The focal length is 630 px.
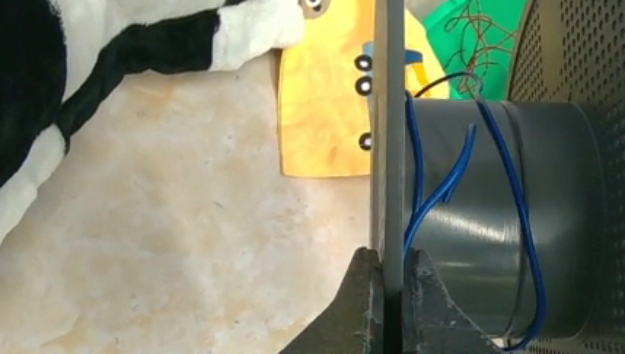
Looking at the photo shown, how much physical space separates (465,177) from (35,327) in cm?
30.5

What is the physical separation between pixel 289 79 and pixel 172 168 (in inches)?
5.12

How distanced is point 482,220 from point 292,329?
1.038 feet

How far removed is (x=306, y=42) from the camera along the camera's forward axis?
1.798 ft

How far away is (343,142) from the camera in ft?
1.711

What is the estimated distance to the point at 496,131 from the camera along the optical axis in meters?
0.172

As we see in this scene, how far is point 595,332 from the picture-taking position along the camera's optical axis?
159 mm

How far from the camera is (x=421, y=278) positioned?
0.393ft

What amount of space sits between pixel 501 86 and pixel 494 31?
0.065 meters

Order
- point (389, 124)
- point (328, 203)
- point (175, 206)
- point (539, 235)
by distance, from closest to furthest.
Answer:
point (389, 124)
point (539, 235)
point (175, 206)
point (328, 203)

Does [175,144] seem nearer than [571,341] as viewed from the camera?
No

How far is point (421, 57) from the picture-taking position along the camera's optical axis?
0.545 metres

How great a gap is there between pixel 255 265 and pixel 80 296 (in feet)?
0.387

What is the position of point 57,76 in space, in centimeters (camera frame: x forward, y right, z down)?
(31.0, -11.7, -4.7)

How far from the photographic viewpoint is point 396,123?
119 millimetres

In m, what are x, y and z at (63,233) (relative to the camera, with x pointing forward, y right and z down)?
(0.410, -0.151, 0.035)

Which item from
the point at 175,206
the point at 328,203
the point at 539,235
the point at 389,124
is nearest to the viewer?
the point at 389,124

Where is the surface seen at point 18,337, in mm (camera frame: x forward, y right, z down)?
(377, -164, 91)

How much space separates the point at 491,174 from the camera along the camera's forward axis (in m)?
0.168

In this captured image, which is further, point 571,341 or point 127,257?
point 127,257

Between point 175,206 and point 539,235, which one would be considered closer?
point 539,235

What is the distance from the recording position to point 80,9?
1.013ft

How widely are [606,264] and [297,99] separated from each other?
0.394 metres
